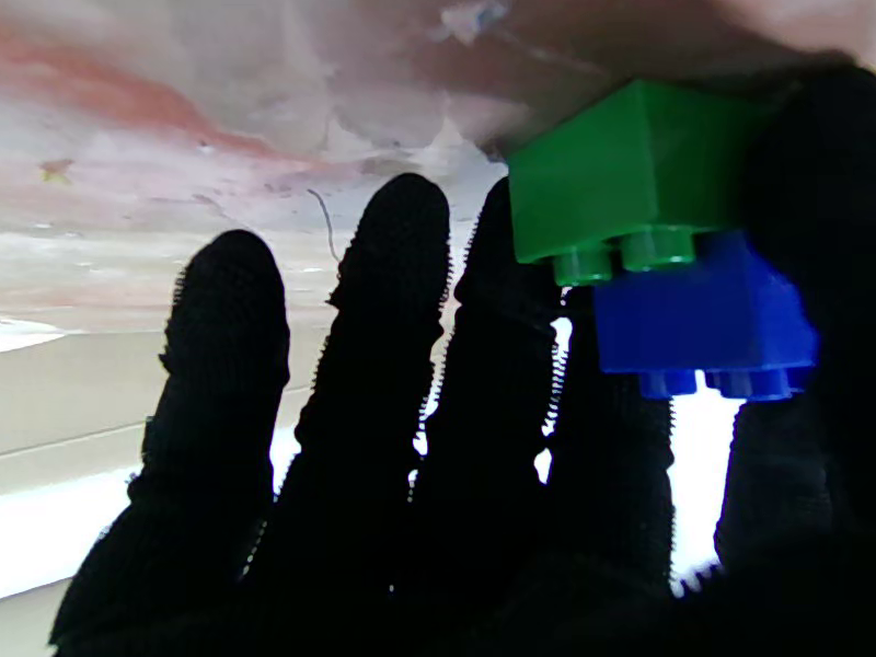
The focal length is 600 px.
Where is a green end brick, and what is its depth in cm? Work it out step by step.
Position in the image: (624, 182)
Opposite edges: (512, 203), (742, 156)
Size in pixels = sqrt((742 - 512)^2 + (203 - 156)^2) = 235 px
Physical size: about 3.4 cm
Distance from the camera = focal length * physical size / size in pixels = 600 * 3.4 / 235 = 8.7 cm
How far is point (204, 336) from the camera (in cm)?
10.4
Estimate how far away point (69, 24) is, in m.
0.060
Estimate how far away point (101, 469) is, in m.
0.360
